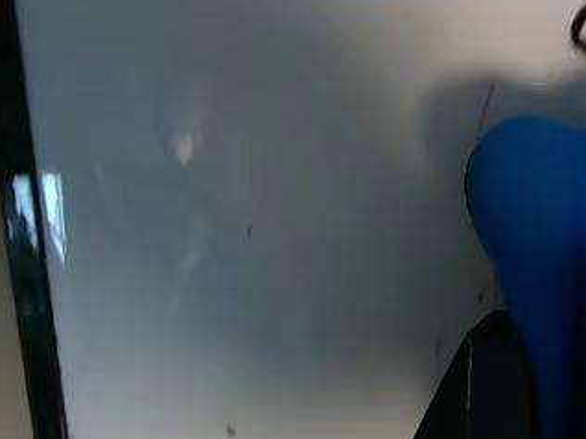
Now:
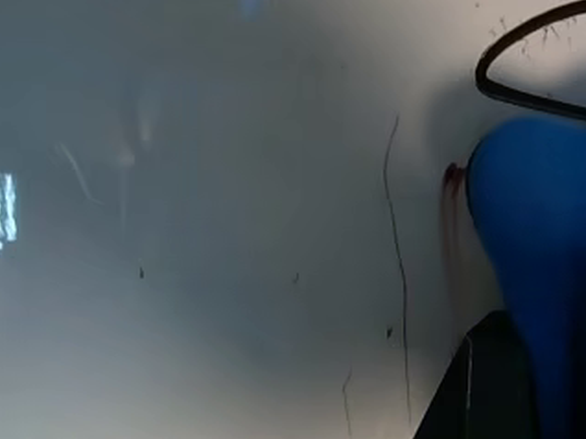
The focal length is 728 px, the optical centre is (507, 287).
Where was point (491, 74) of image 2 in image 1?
[584, 35]
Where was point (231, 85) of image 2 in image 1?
[333, 43]
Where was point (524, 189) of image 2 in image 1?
moved
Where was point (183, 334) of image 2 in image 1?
[280, 293]
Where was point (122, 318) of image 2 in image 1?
[222, 276]
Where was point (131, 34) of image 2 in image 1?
out of view
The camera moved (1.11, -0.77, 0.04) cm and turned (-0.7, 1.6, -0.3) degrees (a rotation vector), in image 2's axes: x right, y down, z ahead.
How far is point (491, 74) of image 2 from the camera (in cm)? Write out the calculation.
Match in image 1: (584, 35)
Lens distortion: small
With the camera's turn undone = (584, 35) rotated by (0.7, -1.6, 0.3) degrees = (565, 26)
Parallax in x = 565 - 491 = 74 px
Pixels from centre = 565 - 507 = 58 px
Depth = (focal length * move right - pixels from centre * move ahead) / parallax = (728 * 1.11 - 58 * 0.04) / 74 = (808.08 - 2.32) / 74 = 805.76 / 74 = 10.9 cm
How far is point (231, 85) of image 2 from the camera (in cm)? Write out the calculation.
Match in image 1: (333, 43)
Lens distortion: small
With the camera's turn undone = (333, 43) rotated by (0.7, -1.6, 0.3) degrees = (312, 30)
Parallax in x = 312 - 231 = 81 px
Pixels from centre = 312 - 507 = -195 px
Depth = (focal length * move right - pixels from centre * move ahead) / parallax = (728 * 1.11 - (-195) * 0.04) / 81 = (808.08 - (-7.8)) / 81 = 815.88 / 81 = 10.1 cm
